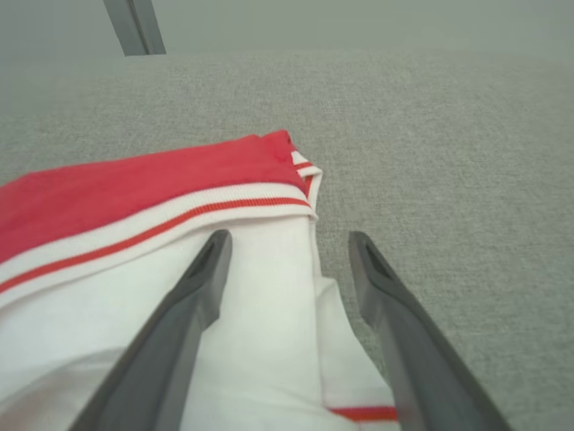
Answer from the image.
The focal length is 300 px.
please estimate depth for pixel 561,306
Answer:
Around 0.114 m.
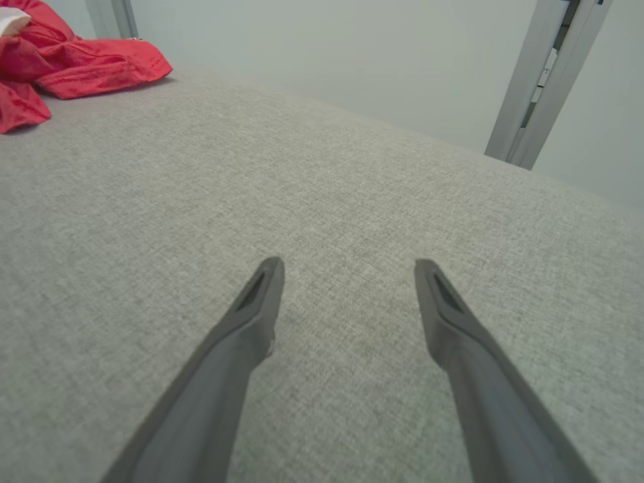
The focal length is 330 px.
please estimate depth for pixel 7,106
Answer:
Around 0.216 m.
